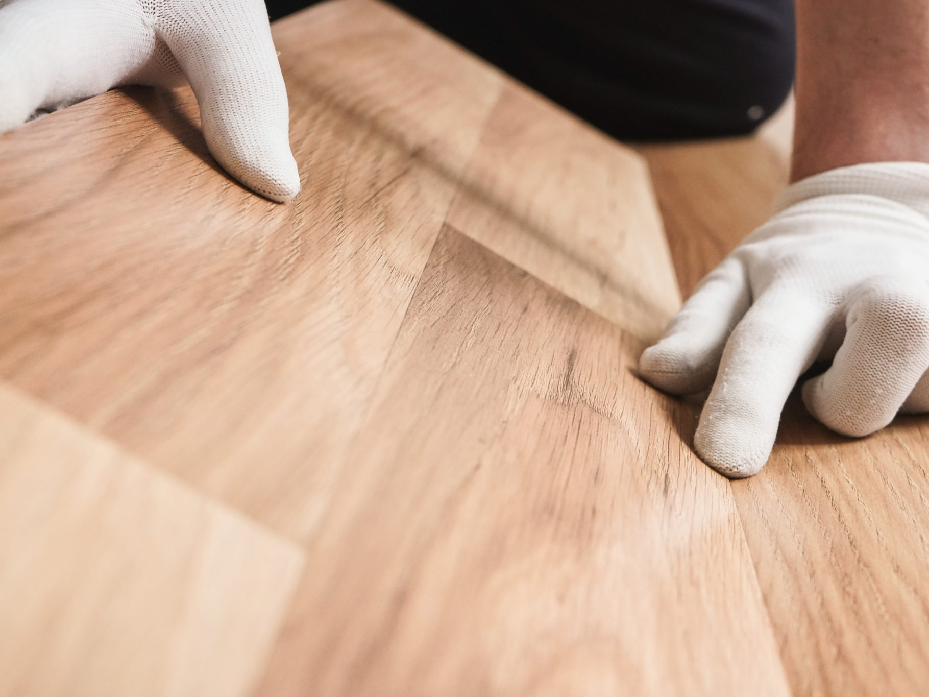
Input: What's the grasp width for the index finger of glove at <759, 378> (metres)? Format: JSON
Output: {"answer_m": 0.024}
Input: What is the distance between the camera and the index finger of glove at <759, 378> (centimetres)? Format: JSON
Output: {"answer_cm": 28.7}
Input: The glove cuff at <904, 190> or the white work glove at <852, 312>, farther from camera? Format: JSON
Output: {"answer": "glove cuff"}
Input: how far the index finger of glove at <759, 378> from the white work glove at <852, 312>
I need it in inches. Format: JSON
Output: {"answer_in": 1.8}
